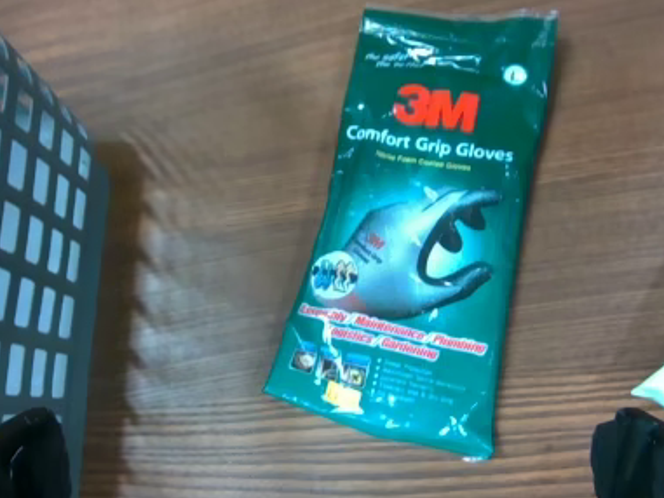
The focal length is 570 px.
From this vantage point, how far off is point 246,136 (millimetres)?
427 millimetres or so.

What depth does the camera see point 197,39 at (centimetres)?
It's roughly 46.4 centimetres from the lens.

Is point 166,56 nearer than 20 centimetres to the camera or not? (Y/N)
N.

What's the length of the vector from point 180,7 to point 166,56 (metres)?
Close to 0.048 metres.

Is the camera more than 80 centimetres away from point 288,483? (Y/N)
N.

